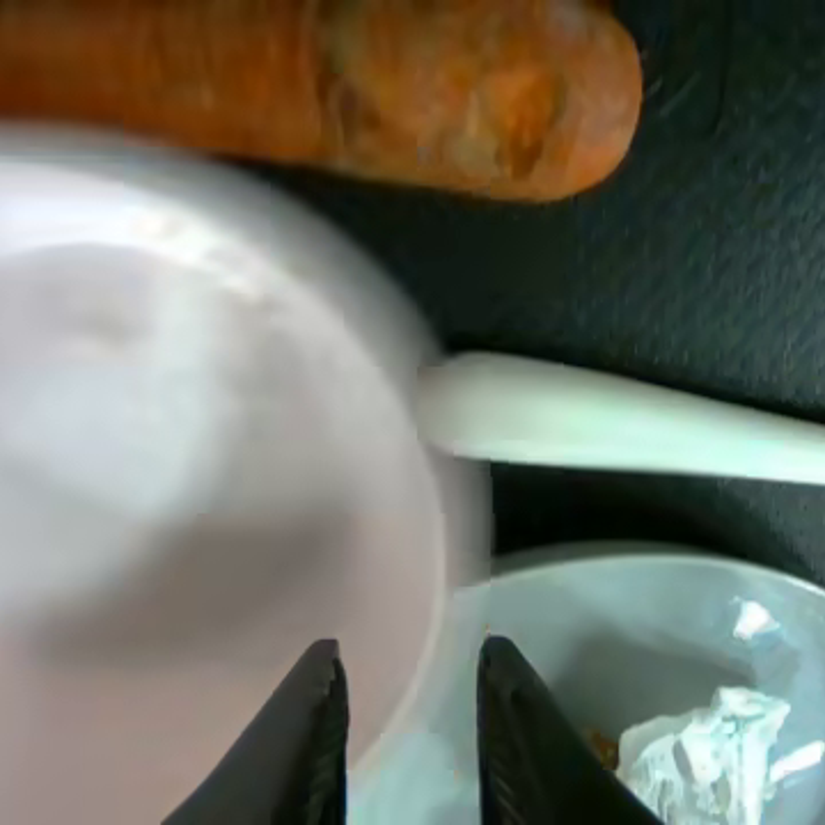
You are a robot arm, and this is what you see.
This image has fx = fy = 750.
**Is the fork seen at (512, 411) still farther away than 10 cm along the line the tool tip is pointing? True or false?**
False.

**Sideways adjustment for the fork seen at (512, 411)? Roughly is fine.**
Right by 2 cm.

